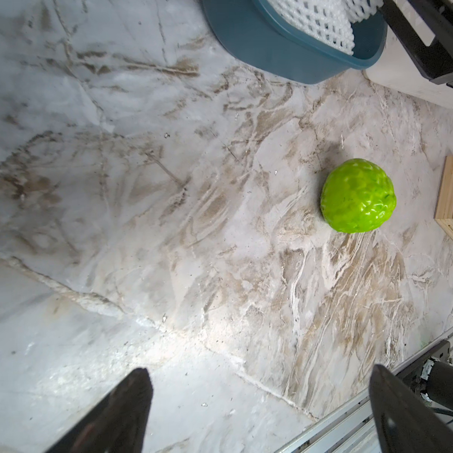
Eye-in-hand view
What's the along-axis gap between the gripper tips and the teal basket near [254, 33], in m? Roughly is fine. Leave out the unit.
Answer: 0.16
Shift needed to aim at the teal basket, excluding any forward motion, in m? Roughly is fine.
Answer: 0.01 to the left, 0.13 up
